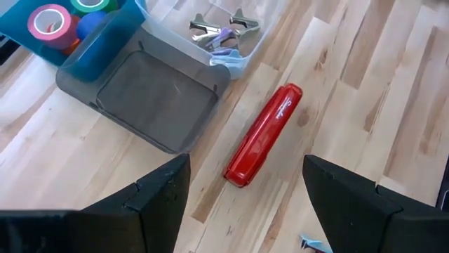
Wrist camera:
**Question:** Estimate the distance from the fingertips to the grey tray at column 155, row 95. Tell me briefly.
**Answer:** 0.300 metres away.

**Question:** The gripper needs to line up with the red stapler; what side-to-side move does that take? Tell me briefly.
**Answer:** About 0.043 metres right, I think.

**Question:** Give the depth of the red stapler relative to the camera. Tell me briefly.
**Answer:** Estimated at 0.314 metres.

